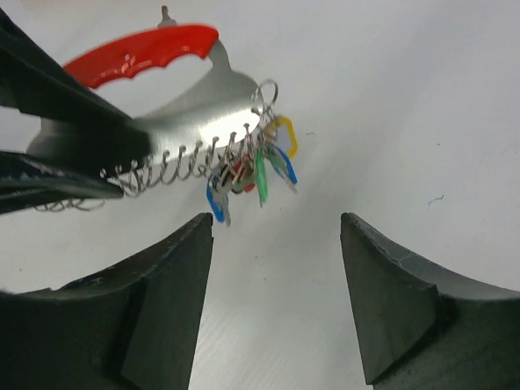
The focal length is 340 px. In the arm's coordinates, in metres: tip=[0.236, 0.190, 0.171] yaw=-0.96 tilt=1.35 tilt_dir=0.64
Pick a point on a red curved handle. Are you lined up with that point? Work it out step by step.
Red curved handle: at (129, 55)
Going straight down, the gripper lands at: (300, 284)
Gap right in the picture ≈ -0.090 m
Gap up in the picture ≈ 0.108 m
Picture right, in the arm's axes = (cos(yaw), sin(yaw)) = (cos(-0.96), sin(-0.96)) = (0.574, -0.819)
Picture up, in the arm's axes = (-sin(yaw), cos(yaw)) = (0.819, 0.574)
Move = gap right × picture right + gap up × picture up = -0.090 × (0.574, -0.819) + 0.108 × (0.819, 0.574) = (0.037, 0.136) m
Target = tip + move = (0.236, 0.190) + (0.037, 0.136) = (0.273, 0.326) m
Distance to move = √(0.037² + 0.136²) = 0.141 m
Lined up (within 0.02 m)? 0.141 ≥ 0.02, so no
